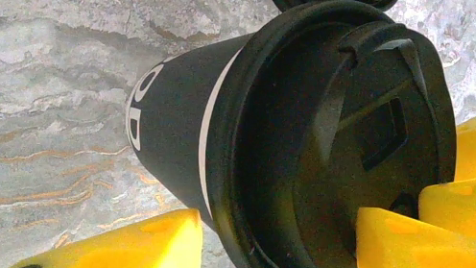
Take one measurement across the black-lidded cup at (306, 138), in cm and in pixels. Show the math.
Real span ~ 7.5 cm
Edge pixels: (211, 226), (421, 34)
Span in the image = sqrt((421 - 211)**2 + (226 - 34)**2) = 285 px
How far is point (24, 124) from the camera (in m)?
0.154
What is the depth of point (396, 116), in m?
0.106
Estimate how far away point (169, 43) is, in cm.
19.3
